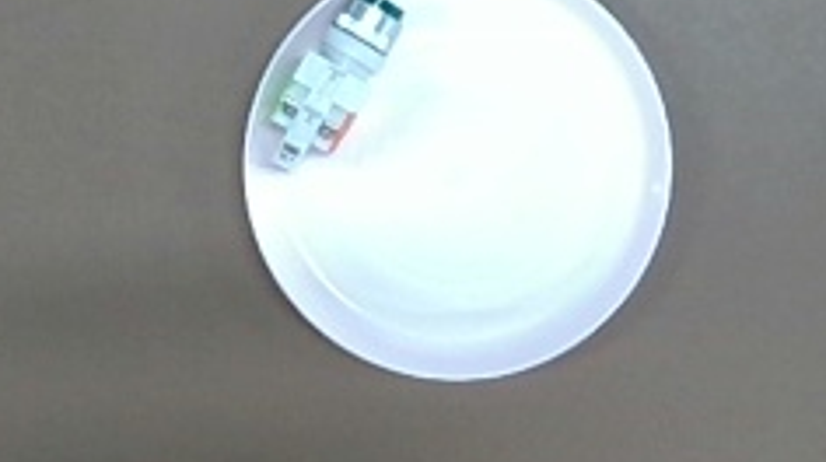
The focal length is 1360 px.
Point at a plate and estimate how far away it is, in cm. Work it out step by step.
Position in the image: (481, 225)
Opposite edges: (243, 166), (670, 166)
Apparent size = 670 − 243 = 427 px
True size ≈ 18.5 cm
Distance = focal length × true size / apparent size = 1360 × 18.5 / 427 = 58.9 cm
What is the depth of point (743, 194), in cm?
59.8
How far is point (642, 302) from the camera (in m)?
0.61
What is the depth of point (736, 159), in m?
0.60
